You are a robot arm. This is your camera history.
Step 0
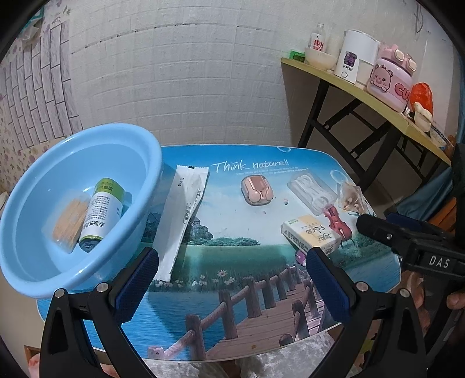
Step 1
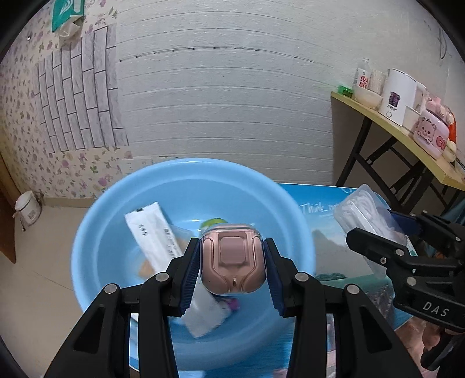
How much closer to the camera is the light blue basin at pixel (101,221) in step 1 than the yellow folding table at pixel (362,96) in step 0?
8.6 cm
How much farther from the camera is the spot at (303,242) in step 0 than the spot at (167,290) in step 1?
11.6 cm
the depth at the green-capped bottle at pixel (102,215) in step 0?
16.3 cm
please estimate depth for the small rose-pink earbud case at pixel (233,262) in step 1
9.8 cm
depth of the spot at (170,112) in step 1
64.7 cm
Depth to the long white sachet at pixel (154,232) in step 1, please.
20.5 cm
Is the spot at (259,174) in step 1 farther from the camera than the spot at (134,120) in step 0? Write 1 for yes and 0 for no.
0
